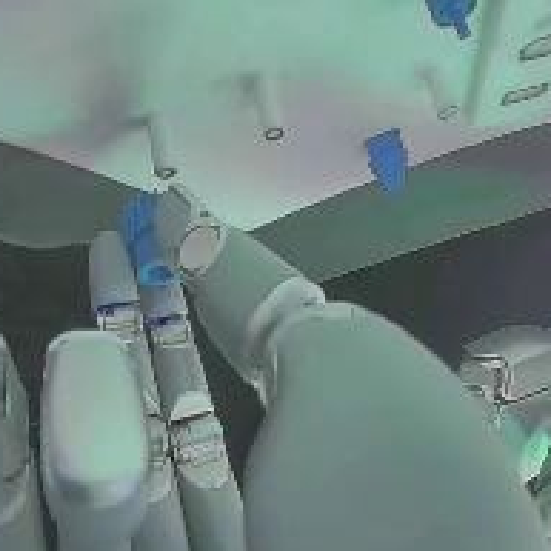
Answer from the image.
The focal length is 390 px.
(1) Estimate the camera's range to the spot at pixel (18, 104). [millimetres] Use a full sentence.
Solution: The spot at pixel (18, 104) lies at roughly 107 millimetres from the camera.
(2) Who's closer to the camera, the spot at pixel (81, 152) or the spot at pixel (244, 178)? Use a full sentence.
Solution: Of the spot at pixel (81, 152) and the spot at pixel (244, 178), the one in front from the camera's view is the spot at pixel (81, 152).
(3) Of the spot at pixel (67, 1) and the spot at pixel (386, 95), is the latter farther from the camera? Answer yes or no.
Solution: yes
